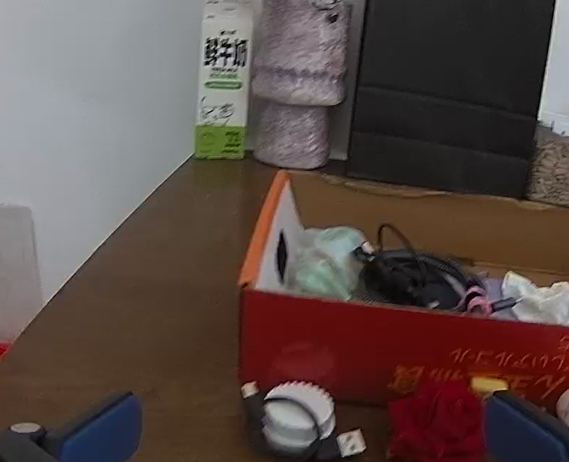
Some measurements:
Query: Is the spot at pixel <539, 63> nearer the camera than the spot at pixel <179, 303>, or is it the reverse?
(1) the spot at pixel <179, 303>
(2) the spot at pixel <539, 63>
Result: 1
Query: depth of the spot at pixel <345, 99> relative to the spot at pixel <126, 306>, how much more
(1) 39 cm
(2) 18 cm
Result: 1
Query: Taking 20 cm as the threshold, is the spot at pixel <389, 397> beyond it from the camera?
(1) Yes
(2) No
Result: 1
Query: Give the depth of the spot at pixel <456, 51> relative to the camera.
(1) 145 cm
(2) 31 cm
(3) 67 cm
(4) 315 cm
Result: 3
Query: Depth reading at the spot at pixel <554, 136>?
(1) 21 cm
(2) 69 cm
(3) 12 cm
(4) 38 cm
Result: 2
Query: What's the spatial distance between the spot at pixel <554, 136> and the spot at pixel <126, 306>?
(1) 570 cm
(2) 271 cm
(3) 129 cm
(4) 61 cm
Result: 4
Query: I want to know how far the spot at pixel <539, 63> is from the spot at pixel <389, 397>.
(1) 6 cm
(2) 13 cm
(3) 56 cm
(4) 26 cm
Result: 3
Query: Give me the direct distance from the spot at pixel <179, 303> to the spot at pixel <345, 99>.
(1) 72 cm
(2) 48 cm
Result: 2
